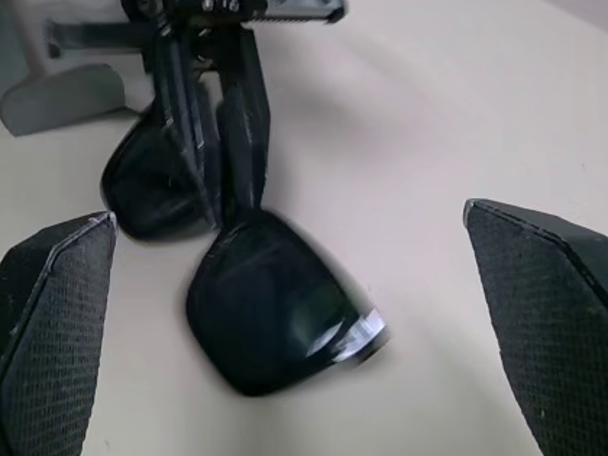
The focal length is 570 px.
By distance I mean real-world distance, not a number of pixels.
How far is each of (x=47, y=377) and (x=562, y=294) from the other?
6.6 centimetres

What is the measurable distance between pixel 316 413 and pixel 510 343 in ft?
0.336

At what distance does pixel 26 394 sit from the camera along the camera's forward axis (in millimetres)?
62

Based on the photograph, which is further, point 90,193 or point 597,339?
point 90,193

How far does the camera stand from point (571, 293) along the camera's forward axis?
0.250 ft

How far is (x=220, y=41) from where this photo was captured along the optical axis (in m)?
0.217

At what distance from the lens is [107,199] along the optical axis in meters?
0.219

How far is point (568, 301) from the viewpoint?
0.253ft

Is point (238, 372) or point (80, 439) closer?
point (80, 439)

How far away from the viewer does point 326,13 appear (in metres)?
0.240

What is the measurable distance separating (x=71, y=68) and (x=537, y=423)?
0.223 metres

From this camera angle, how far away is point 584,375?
0.075m

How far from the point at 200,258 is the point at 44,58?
0.117 metres

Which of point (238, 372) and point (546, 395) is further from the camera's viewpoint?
point (238, 372)

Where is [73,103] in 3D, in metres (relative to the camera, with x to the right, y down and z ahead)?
(-0.105, -0.056, 0.246)

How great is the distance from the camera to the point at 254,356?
0.185 metres

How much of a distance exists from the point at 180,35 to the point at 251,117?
40 millimetres

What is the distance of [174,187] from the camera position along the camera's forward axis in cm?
20.7

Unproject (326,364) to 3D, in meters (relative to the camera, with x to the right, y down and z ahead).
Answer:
(0.007, 0.043, 0.186)

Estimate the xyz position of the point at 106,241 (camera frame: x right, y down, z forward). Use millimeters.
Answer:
(-34, 2, 96)

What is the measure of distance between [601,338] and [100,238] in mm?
72
